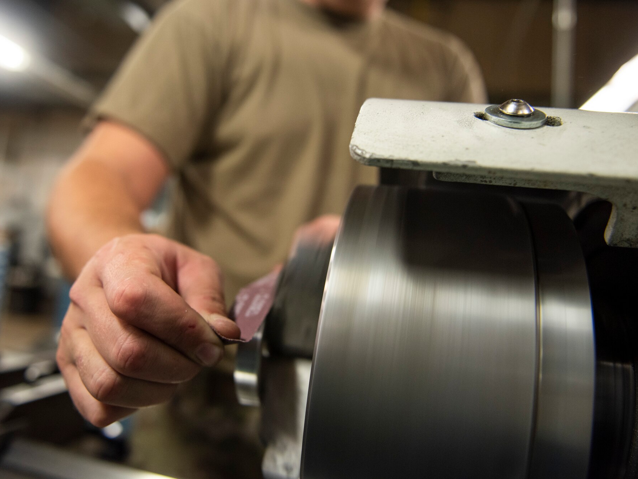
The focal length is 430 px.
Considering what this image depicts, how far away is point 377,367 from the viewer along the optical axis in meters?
0.22

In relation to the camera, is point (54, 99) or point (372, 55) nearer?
point (372, 55)

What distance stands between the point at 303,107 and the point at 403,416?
659 millimetres

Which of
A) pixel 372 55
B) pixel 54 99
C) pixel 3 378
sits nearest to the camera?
pixel 3 378

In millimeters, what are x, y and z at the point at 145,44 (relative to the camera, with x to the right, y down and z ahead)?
(-291, -328, 719)

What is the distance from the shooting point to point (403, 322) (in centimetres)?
23

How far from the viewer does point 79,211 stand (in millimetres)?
512

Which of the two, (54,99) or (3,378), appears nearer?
(3,378)

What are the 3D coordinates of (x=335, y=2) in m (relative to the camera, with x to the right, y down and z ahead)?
(0.03, -0.47, 0.85)

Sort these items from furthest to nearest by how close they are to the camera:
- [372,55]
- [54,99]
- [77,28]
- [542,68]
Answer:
[54,99] → [77,28] → [542,68] → [372,55]

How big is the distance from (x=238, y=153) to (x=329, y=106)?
0.62 feet

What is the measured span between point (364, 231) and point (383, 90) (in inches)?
25.3

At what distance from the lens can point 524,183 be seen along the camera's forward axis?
0.70ft

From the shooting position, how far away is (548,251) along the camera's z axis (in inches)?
9.9

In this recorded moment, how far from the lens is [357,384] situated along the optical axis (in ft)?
0.72

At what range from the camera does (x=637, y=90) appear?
34 cm

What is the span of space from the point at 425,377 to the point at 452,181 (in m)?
0.10

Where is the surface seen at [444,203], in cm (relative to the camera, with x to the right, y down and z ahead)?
(8, -2, 28)

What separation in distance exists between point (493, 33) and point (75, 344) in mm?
2817

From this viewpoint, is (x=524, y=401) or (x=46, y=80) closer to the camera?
(x=524, y=401)

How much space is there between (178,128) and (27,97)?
482 cm

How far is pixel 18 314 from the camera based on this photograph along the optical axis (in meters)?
4.23

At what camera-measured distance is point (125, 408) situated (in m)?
0.34
